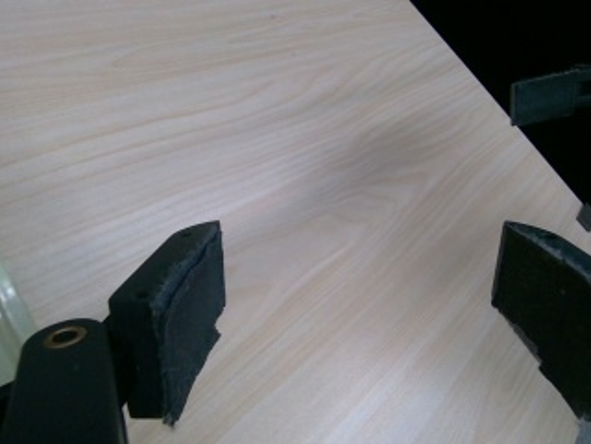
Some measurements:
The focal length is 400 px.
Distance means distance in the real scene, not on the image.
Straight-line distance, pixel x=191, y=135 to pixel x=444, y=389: 24.4 cm.
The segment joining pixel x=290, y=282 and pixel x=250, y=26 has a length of 23.7 cm.
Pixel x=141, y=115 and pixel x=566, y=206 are 45.5 cm apart.
